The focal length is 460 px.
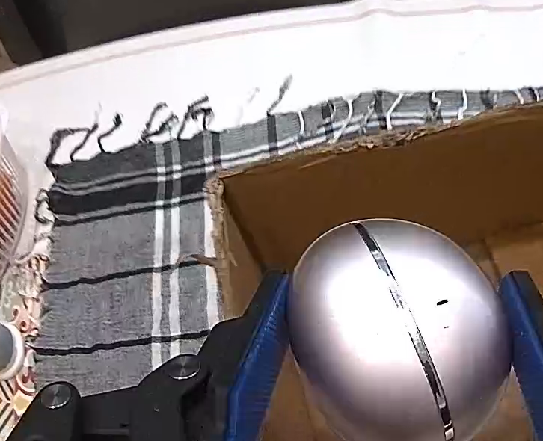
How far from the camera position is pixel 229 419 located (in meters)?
0.08

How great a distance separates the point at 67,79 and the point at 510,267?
542 millimetres

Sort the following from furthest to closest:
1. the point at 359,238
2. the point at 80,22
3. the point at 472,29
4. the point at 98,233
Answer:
1. the point at 80,22
2. the point at 472,29
3. the point at 98,233
4. the point at 359,238

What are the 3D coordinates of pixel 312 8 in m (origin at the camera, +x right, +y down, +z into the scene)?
(0.040, -0.255, 0.516)

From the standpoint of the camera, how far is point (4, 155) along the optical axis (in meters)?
0.41

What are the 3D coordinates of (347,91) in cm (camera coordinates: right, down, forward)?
(7.2, -12.6, 43.2)

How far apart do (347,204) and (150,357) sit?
0.20 meters

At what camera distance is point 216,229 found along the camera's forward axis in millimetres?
199

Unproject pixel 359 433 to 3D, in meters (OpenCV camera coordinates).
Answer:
(0.017, 0.048, 0.094)

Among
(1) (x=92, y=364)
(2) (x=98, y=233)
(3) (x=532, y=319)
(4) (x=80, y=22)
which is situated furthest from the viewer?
(4) (x=80, y=22)

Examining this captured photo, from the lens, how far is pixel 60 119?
0.49 metres

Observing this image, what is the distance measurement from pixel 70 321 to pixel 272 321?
0.32m

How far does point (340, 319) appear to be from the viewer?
99 millimetres

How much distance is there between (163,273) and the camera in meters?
0.37

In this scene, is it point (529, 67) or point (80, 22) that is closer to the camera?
point (529, 67)

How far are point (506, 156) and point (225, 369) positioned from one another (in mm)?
212

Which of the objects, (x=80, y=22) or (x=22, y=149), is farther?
(x=80, y=22)

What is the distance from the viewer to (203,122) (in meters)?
0.44

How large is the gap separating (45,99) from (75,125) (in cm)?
8.9

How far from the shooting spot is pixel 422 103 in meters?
0.41

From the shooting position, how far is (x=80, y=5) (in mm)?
530

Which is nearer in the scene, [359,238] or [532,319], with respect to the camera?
[532,319]

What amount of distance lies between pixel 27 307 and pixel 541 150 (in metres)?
0.42
